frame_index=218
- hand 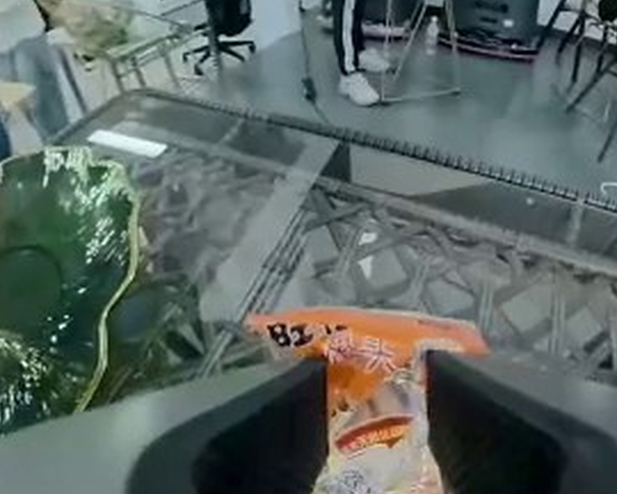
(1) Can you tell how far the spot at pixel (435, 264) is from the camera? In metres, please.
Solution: 0.2 meters
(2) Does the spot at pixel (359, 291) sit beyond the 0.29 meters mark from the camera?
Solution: no
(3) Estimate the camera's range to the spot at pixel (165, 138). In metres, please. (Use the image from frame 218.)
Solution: 0.3 meters
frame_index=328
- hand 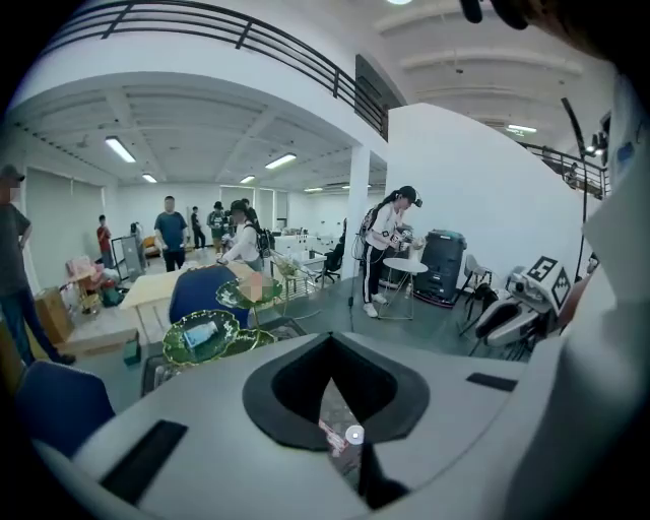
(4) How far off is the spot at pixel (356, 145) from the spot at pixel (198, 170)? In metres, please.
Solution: 4.6 meters
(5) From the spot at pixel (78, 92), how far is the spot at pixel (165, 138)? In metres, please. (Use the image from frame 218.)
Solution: 1.8 meters
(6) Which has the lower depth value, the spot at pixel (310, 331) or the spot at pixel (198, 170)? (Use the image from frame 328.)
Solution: the spot at pixel (310, 331)
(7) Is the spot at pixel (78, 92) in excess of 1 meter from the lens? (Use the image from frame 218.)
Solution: yes
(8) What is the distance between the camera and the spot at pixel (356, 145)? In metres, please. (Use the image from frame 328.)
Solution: 2.3 meters
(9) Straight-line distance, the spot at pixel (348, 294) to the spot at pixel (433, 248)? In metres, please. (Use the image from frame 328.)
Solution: 1.4 meters
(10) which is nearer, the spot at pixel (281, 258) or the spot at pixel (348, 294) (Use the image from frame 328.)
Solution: the spot at pixel (281, 258)
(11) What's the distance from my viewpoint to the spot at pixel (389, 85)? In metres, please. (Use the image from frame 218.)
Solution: 1.6 meters
